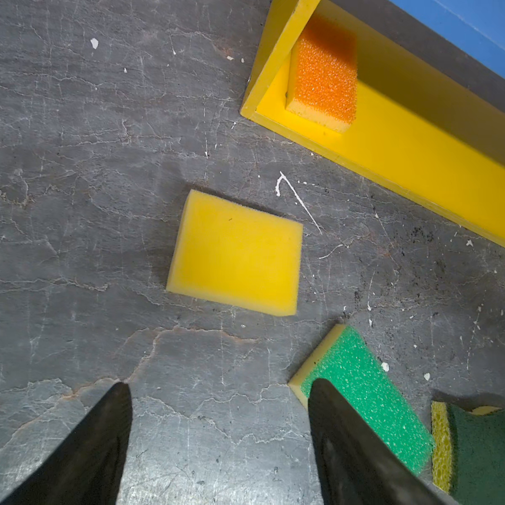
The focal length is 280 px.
Will moving the gripper forward by 20 cm undershoot the bright green rectangular sponge near x=341, y=360 at the fingertips? Reply YES or NO. -> NO.
is the yellow foam sponge near x=237, y=249 over 4 cm off the gripper axis? Reply YES or NO. -> NO.
In the camera image, which side of the bright green rectangular sponge near x=341, y=360 is the hand on: right or left? -> Left.
Given the bright green rectangular sponge near x=341, y=360, is the yellow foam sponge near x=237, y=249 down or up from it in the picture? -> Up.
